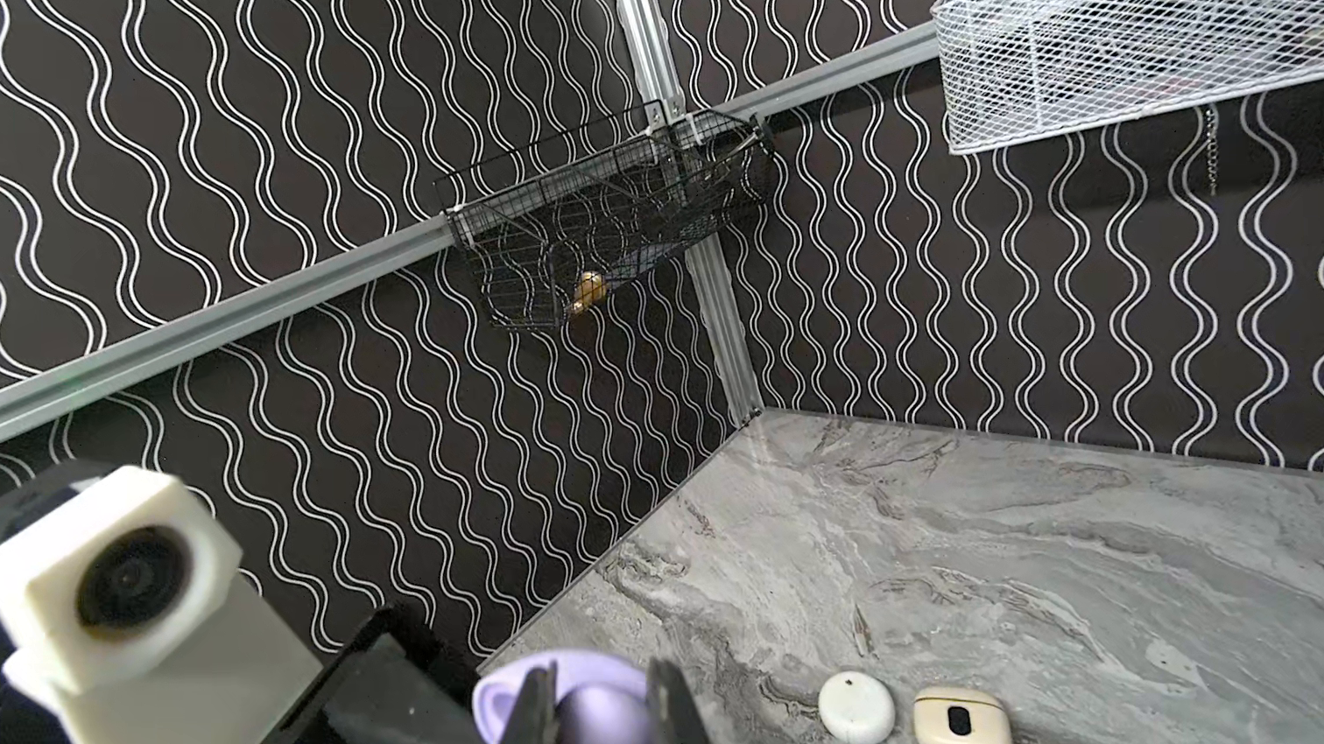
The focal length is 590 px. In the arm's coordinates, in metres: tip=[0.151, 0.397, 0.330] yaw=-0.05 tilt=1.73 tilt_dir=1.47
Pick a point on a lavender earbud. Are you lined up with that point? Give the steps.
Lavender earbud: at (605, 733)
Spot straight below the gripper: below the image
Gap right in the image ≈ 0.004 m
Gap up in the image ≈ -0.015 m, after correcting for the viewing angle (in raw pixels, the point is above the landing spot)
Image right, in the arm's axes = (cos(yaw), sin(yaw)) = (cos(-0.05), sin(-0.05)) = (0.999, -0.050)
Image up, in the arm's axes = (-sin(yaw), cos(yaw)) = (0.050, 0.999)
Move = gap right * image right + gap up * image up = 0.004 * (0.999, -0.050) + (-0.015) * (0.050, 0.999) = (0.003, -0.015) m
Goal = tip + move = (0.151, 0.397) + (0.003, -0.015) = (0.154, 0.382) m
Length of the move = sqrt(0.003^2 + (-0.015)^2) = 0.015 m
Lined up (within 0.02 m)? 0.015 < 0.02, so yes
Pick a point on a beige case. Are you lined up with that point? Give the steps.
Beige case: at (961, 726)
Spot straight below the gripper: below the image
Gap right in the image ≈ 0.141 m
Gap up in the image ≈ 0.210 m
Image right, in the arm's axes = (cos(yaw), sin(yaw)) = (cos(-0.05), sin(-0.05)) = (0.999, -0.050)
Image up, in the arm's axes = (-sin(yaw), cos(yaw)) = (0.050, 0.999)
Move = gap right * image right + gap up * image up = 0.141 * (0.999, -0.050) + 0.210 * (0.050, 0.999) = (0.151, 0.203) m
Goal = tip + move = (0.151, 0.397) + (0.151, 0.203) = (0.302, 0.600) m
Length of the move = sqrt(0.151^2 + 0.203^2) = 0.253 m
Lined up (within 0.02 m)? 0.253 >= 0.02, so no
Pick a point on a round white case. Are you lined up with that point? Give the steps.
Round white case: at (857, 707)
Spot straight below the gripper: below the image
Gap right in the image ≈ 0.088 m
Gap up in the image ≈ 0.244 m
Image right, in the arm's axes = (cos(yaw), sin(yaw)) = (cos(-0.05), sin(-0.05)) = (0.999, -0.050)
Image up, in the arm's axes = (-sin(yaw), cos(yaw)) = (0.050, 0.999)
Move = gap right * image right + gap up * image up = 0.088 * (0.999, -0.050) + 0.244 * (0.050, 0.999) = (0.100, 0.239) m
Goal = tip + move = (0.151, 0.397) + (0.100, 0.239) = (0.251, 0.636) m
Length of the move = sqrt(0.100^2 + 0.239^2) = 0.259 m
Lined up (within 0.02 m)? 0.259 >= 0.02, so no
